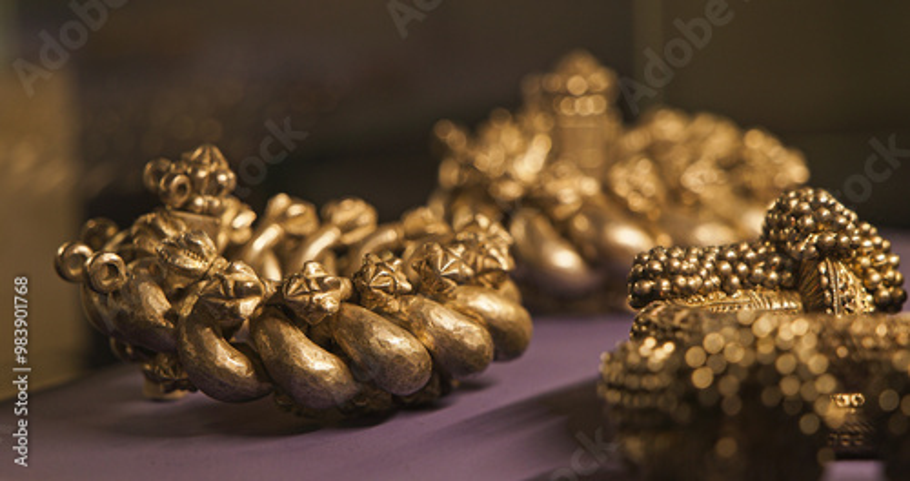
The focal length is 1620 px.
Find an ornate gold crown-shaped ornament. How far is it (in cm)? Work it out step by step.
Location: (297, 296)
Edge pixels: (57, 266), (530, 321)
Apparent size = √((530 − 57)² + (321 − 266)²) = 476 px
Physical size ≈ 9.0 cm
Depth = focal length × physical size / apparent size = 1620 × 9.0 / 476 = 30.6 cm
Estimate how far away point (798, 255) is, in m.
0.298
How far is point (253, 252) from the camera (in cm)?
32.8
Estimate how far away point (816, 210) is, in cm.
29.9
